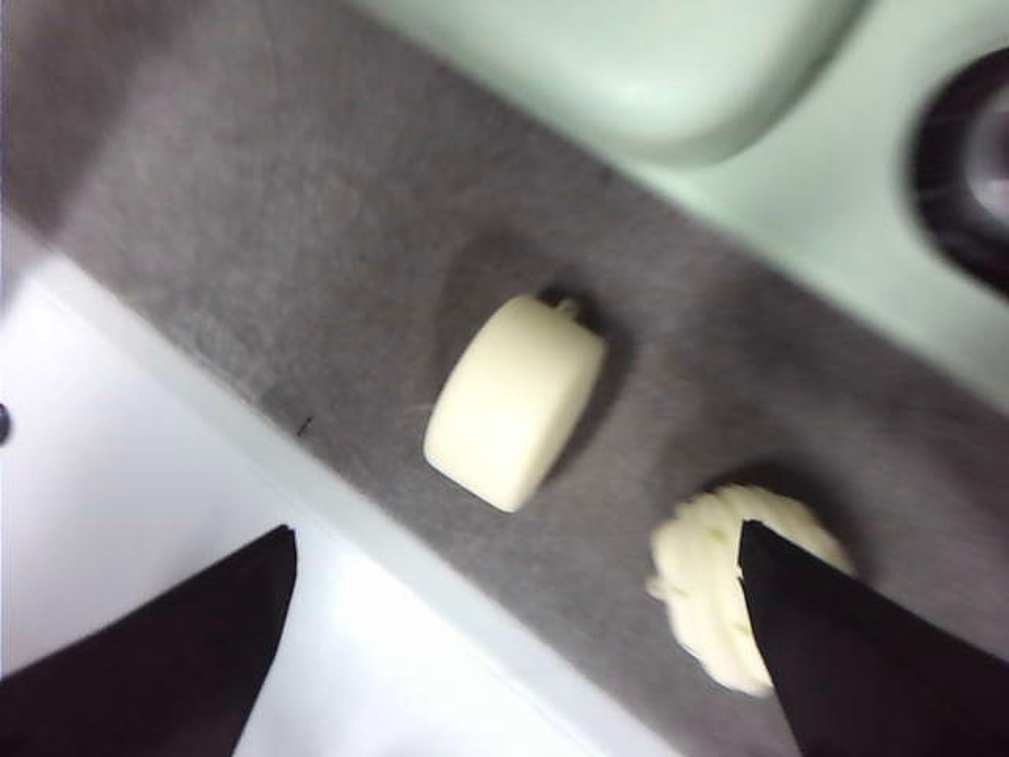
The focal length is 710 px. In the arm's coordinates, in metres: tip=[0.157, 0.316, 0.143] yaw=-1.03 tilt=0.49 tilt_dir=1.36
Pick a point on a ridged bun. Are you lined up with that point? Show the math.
Ridged bun: pixel (718, 585)
Spot straight below the gripper: (647, 455)
Gap right in the image ≈ 0.025 m
Gap up in the image ≈ -0.032 m
Image right, in the arm's axes = (cos(yaw), sin(yaw)) = (cos(-1.03), sin(-1.03)) = (0.515, -0.857)
Image up, in the arm's axes = (-sin(yaw), cos(yaw)) = (0.857, 0.515)
Move = gap right × image right + gap up × image up = 0.025 × (0.515, -0.857) + (-0.032) × (0.857, 0.515) = (-0.015, -0.038) m
Goal = tip + move = (0.157, 0.316) + (-0.015, -0.038) = (0.142, 0.278) m
Length of the move = √((-0.015)² + (-0.038)²) = 0.041 m
Lined up (within 0.02 m)? 0.041 ≥ 0.02, so no
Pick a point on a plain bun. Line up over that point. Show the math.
Plain bun: pixel (514, 401)
Spot straight below the gripper: (647, 455)
Gap right in the image ≈ -0.029 m
Gap up in the image ≈ 0.019 m
Image right, in the arm's axes = (cos(yaw), sin(yaw)) = (cos(-1.03), sin(-1.03)) = (0.515, -0.857)
Image up, in the arm's axes = (-sin(yaw), cos(yaw)) = (0.857, 0.515)
Move = gap right × image right + gap up × image up = -0.029 × (0.515, -0.857) + 0.019 × (0.857, 0.515) = (0.001, 0.035) m
Goal = tip + move = (0.157, 0.316) + (0.001, 0.035) = (0.158, 0.351) m
Length of the move = √(0.001² + 0.035²) = 0.035 m
Already lined up (within 0.02 m)? 0.035 ≥ 0.02, so no
